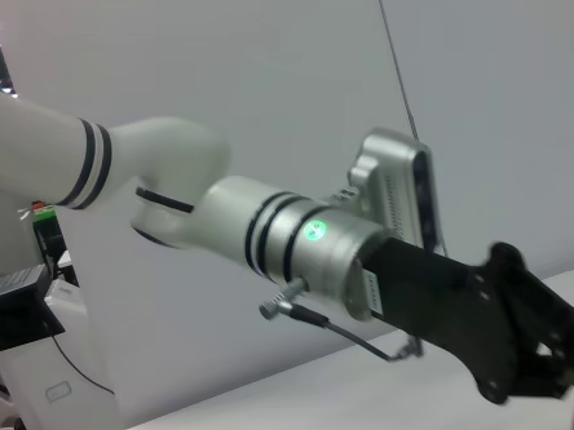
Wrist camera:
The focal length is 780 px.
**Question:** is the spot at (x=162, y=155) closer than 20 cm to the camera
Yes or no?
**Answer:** no

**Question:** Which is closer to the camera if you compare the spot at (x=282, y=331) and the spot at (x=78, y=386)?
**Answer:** It's the spot at (x=282, y=331).

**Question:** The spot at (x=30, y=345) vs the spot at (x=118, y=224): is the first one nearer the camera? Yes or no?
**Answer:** no

